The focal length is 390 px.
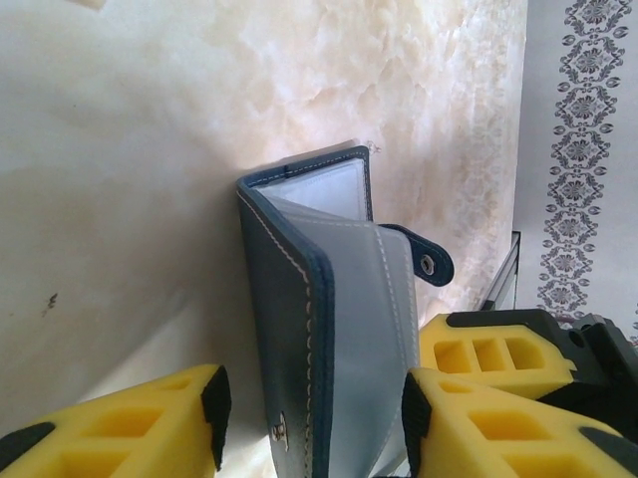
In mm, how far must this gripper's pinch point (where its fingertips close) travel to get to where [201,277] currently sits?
49

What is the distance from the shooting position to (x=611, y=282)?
23.15 inches

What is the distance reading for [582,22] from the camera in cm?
50.6

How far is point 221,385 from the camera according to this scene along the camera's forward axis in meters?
0.089

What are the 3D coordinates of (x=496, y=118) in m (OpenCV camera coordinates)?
(0.198, -0.134, 0.419)

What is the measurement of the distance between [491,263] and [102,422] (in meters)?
0.493

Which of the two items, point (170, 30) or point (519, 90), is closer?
point (170, 30)

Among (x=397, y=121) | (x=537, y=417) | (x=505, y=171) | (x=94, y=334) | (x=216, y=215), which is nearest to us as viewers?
(x=537, y=417)

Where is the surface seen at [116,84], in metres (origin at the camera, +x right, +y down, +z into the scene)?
(-0.047, -0.038, 0.092)

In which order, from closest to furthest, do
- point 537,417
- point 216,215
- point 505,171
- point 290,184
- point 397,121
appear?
1. point 537,417
2. point 216,215
3. point 290,184
4. point 397,121
5. point 505,171

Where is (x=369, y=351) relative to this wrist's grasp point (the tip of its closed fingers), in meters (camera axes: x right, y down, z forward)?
(0.014, -0.006, 0.007)

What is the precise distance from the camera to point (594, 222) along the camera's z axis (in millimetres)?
574

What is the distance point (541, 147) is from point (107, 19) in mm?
631

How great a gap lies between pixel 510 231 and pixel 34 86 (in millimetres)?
601

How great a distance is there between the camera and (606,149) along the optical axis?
21.11 inches

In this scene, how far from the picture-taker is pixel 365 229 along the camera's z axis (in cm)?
10.3

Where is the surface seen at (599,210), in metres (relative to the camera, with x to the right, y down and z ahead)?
(0.418, -0.046, 0.565)

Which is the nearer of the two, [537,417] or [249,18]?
[537,417]

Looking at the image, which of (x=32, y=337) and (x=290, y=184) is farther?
(x=290, y=184)

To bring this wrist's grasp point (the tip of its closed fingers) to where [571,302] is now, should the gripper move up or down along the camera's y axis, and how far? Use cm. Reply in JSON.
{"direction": "down", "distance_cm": 6.3}

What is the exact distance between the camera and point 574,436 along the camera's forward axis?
0.199 ft

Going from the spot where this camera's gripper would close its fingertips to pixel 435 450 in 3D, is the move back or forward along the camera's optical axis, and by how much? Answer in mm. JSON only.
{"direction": "back", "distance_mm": 21}

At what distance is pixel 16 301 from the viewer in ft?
0.266

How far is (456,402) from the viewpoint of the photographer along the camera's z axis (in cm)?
7.2

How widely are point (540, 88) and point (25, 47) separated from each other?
0.639 metres

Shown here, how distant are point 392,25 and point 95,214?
178 mm

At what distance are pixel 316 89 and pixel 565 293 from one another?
64.5cm
